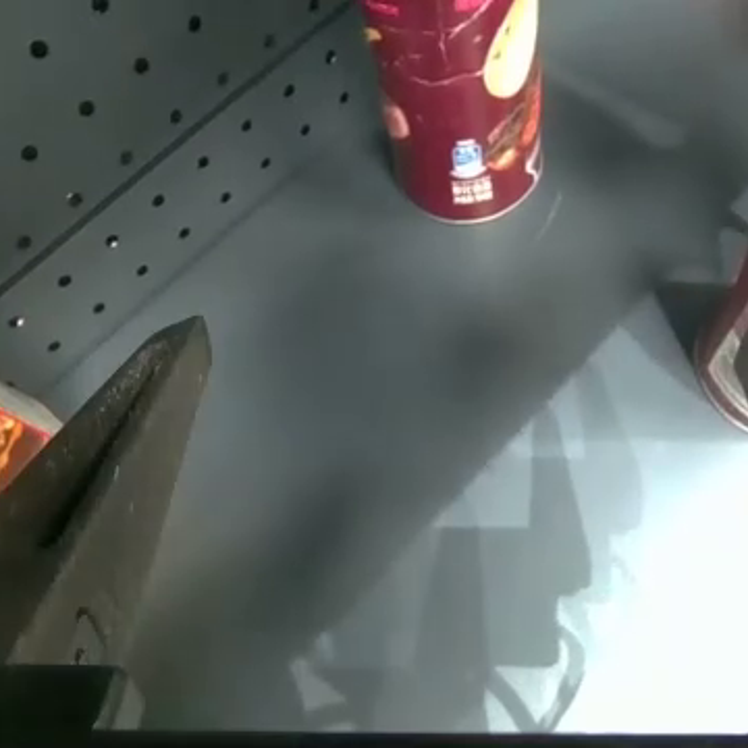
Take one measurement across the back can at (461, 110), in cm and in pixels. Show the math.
Actual size ≈ 5.9 cm
Edges: (386, 113), (540, 108)
Size in pixels = √((540 − 386)² + (113 − 108)²) = 154 px
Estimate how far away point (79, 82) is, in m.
0.226
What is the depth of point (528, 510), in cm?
24.9
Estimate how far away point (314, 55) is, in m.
0.288
